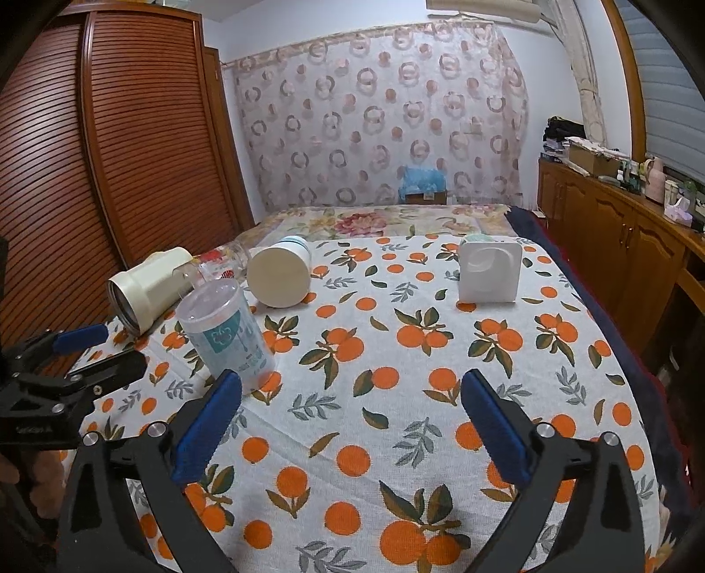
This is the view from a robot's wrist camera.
Q: Given the point at (251,358) and the point at (492,100), return the one farther from the camera. Reply in plain English.
A: Looking at the point at (251,358) and the point at (492,100), the one further back is the point at (492,100).
Q: Measure the point at (412,175) to the point at (573,194), straight line. Reply in plain English.
A: The point at (412,175) and the point at (573,194) are 1212 mm apart.
Q: From where the camera stands, is the point at (495,305) or the point at (380,406) closer? Reply in plain English.
A: Of the point at (495,305) and the point at (380,406), the shallower in depth is the point at (380,406).
Q: What's the range from the camera to the point at (412,175)? Reply in plain English.
A: The point at (412,175) appears at a camera distance of 1906 mm.
Q: nearer the camera? the point at (162,193) or the point at (573,194)
Reply in plain English.
A: Depth-wise, of the point at (162,193) and the point at (573,194), the nearer is the point at (162,193).
Q: Roughly how far is the point at (162,193) from the point at (492,100) in the actual scene? Reply in plain English.
A: The real-world distance between the point at (162,193) and the point at (492,100) is approximately 2161 mm.
